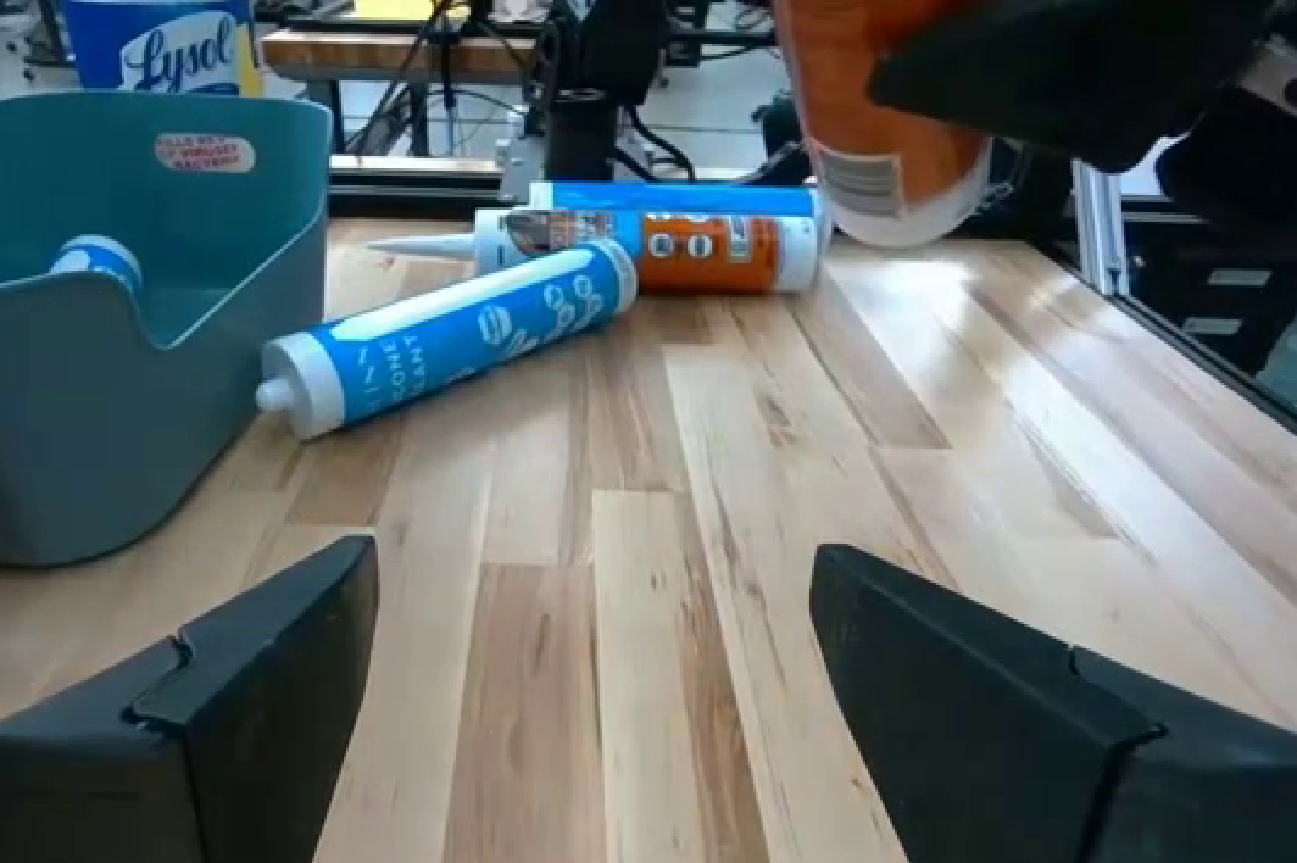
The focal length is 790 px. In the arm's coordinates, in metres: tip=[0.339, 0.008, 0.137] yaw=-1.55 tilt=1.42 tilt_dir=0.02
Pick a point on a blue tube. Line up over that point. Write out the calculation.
Blue tube: pixel (359, 364)
Where the gripper would land: below the picture
Error right in the picture ≈ -0.094 m
Error up in the picture ≈ 0.246 m
Picture right, in the arm's axes = (cos(yaw), sin(yaw)) = (cos(-1.55), sin(-1.55)) = (0.021, -1.000)
Picture up, in the arm's axes = (-sin(yaw), cos(yaw)) = (1.000, 0.021)
Move = error right × picture right + error up × picture up = -0.094 × (0.021, -1.000) + 0.246 × (1.000, 0.021) = (0.244, 0.099) m
New position = tip + move = (0.339, 0.008) + (0.244, 0.099) = (0.583, 0.107) m
Distance to move = √(0.244² + 0.099²) = 0.263 m
Lined up to begin with (within 0.02 m)? 0.263 ≥ 0.02, so no
